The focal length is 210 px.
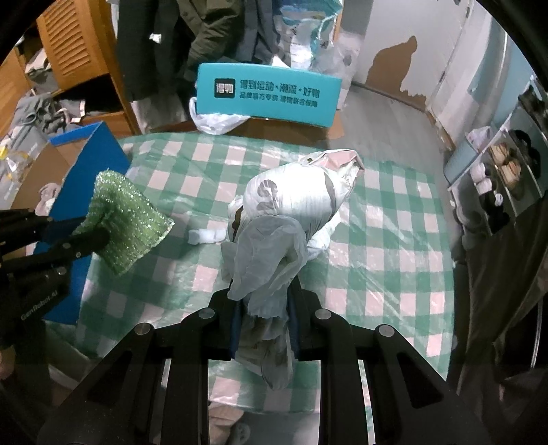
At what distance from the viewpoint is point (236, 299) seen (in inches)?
3.50

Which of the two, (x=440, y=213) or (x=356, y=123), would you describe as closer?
(x=440, y=213)

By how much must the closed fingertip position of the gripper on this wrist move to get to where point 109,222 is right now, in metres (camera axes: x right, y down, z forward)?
(-0.135, -0.035, 0.018)

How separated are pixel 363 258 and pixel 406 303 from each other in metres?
0.102

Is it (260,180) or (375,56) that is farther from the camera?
(375,56)

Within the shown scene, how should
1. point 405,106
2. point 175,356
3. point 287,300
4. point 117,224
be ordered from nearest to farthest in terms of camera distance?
point 175,356
point 287,300
point 117,224
point 405,106

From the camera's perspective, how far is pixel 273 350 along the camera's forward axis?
10.2cm

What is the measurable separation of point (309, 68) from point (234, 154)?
0.312 m

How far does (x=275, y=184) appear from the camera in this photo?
10.5 centimetres

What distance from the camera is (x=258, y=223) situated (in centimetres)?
9.5

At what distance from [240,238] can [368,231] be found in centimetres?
27.3

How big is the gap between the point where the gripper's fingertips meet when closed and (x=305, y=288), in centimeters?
15.9

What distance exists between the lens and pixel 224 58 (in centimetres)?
40.2

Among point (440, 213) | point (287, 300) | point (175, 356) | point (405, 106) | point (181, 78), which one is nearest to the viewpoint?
point (175, 356)

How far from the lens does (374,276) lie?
0.898 ft

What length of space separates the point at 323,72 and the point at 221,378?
2.048 ft

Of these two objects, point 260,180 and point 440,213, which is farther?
point 440,213

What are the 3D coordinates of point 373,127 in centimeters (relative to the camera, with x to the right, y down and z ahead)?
(61.7, -53.6, 100.6)

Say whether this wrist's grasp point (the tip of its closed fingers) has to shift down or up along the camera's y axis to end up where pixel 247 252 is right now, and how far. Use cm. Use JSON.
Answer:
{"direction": "up", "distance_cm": 2.3}

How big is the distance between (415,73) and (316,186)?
5.689ft

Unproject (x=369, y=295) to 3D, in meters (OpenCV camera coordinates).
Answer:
(0.148, 0.106, 0.261)

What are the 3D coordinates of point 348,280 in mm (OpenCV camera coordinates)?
(117, 83, 273)

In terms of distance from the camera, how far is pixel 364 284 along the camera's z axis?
0.883ft

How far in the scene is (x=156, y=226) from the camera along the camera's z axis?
16.6 centimetres

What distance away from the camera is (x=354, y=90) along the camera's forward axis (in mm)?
1204

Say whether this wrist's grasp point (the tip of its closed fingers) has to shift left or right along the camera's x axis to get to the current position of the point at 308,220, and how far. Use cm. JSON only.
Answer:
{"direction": "right", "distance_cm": 2.1}

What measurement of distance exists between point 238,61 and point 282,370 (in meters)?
0.592
